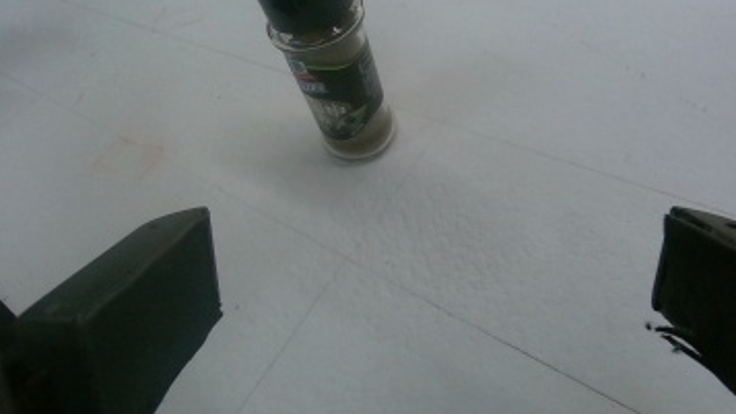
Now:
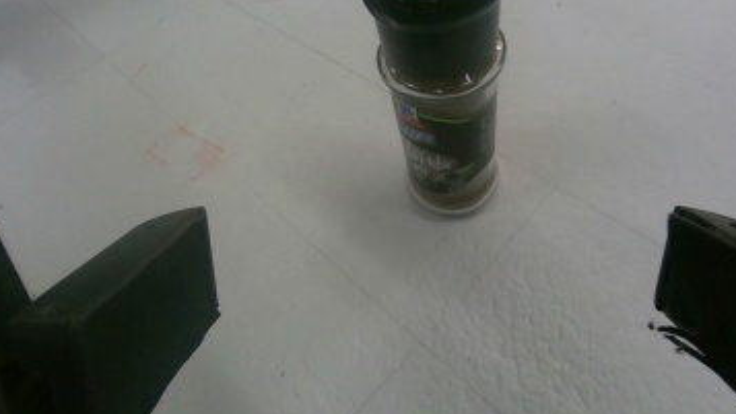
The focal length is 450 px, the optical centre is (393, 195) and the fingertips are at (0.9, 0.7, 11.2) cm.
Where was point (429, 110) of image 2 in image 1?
[313, 60]
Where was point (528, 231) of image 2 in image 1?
[425, 160]
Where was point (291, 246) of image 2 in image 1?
[233, 210]
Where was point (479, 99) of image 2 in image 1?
[352, 46]
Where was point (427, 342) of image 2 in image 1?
[353, 257]
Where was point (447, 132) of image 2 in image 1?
[333, 79]
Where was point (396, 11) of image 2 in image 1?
out of view
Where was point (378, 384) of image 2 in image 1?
[316, 296]
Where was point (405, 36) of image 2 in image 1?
out of view
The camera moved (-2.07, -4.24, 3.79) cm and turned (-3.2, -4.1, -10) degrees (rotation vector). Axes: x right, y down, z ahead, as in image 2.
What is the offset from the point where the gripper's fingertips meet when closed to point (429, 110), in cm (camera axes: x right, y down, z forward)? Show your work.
Same point in image 1: (313, 60)
Lens distortion: small
With the camera's turn undone = (313, 60) rotated by (3.2, 4.1, 10) degrees = (372, 24)
Parallax in y = 24 - 110 = -86 px
Pixels from centre = 24 - 195 = -171 px
Depth = (focal length × move down - pixels from centre × move ahead) / parallax = (450 × (-4.24) - (-171) × 3.79) / (-86) = (-1908 - (-648.09)) / (-86) = -1259.91 / (-86) = 14.7 cm
Right of the camera = (x - centre x) × depth / focal length = (429 - 393) × 14.7 / 450 = 1.2 cm
Down from the camera = (y - centre y) × depth / focal length = (110 - 195) × 14.7 / 450 = -2.8 cm
From the fingertips = (right, down, depth) - fingertips = (1.2, -2.8, 14.7) - (0.9, 0.7, 11.2) = (0.3, -3.5, 3.5) cm
Between the fingers? no
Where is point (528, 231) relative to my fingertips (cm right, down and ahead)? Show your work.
Same point in image 1: (425, 160)
Lens distortion: small
With the camera's turn undone = (425, 160) rotated by (3.2, 4.1, 10) degrees = (466, 143)
Parallax in y = 143 - 231 = -88 px
Pixels from centre = 143 - 195 = -52 px
Depth = (focal length × move down - pixels from centre × move ahead) / parallax = (450 × (-4.24) - (-52) × 3.79) / (-88) = (-1908 - (-197.08)) / (-88) = -1710.92 / (-88) = 19.4 cm
Right of the camera = (x - centre x) × depth / focal length = (528 - 393) × 19.4 / 450 = 5.8 cm
Down from the camera = (y - centre y) × depth / focal length = (231 - 195) × 19.4 / 450 = 1.6 cm
From the fingertips = (right, down, depth) - fingertips = (5.8, 1.6, 19.4) - (0.9, 0.7, 11.2) = (4.9, 0.9, 8.2) cm
Between the fingers? no
